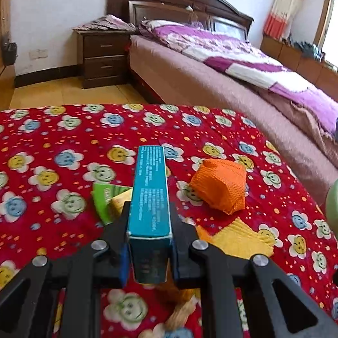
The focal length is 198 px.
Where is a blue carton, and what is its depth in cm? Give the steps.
Position in the image: (150, 198)
Endpoints: (128, 215), (170, 213)
Size in the image = √((170 - 128)² + (215 - 213)²) = 42 px
Real size ≈ 1.9 cm
Distance = focal length · real size / size in the image = 198 · 1.9 / 42 = 9.0 cm
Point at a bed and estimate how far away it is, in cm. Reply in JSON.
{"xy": [234, 83], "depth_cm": 91.8}
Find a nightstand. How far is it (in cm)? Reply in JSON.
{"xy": [103, 57], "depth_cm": 146.4}
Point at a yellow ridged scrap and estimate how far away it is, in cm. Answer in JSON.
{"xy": [241, 238], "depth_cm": 17.1}
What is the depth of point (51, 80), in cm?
164.2
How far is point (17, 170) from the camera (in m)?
0.219
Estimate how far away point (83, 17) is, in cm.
139.7
